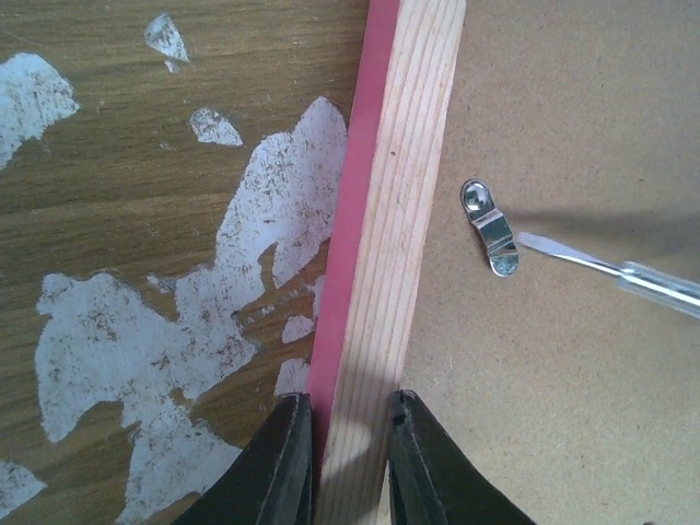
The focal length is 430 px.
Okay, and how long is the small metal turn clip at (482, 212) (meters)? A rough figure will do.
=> 0.03
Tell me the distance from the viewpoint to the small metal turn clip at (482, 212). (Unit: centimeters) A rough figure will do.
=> 10
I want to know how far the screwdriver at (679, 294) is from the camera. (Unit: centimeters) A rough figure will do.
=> 9
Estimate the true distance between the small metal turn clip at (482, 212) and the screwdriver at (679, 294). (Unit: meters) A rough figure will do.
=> 0.04
